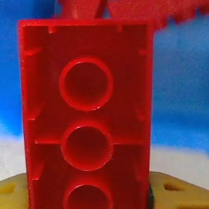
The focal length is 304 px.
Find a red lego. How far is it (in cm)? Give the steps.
Location: (85, 137)
Edge pixels: (25, 139), (149, 139)
Apparent size = 149 - 25 = 124 px
Real size ≈ 3.0 cm
Distance from the camera = focal length × real size / apparent size = 304 × 3.0 / 124 = 7.4 cm
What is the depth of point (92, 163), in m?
0.073
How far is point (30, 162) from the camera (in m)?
0.074
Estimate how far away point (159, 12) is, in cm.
16.2
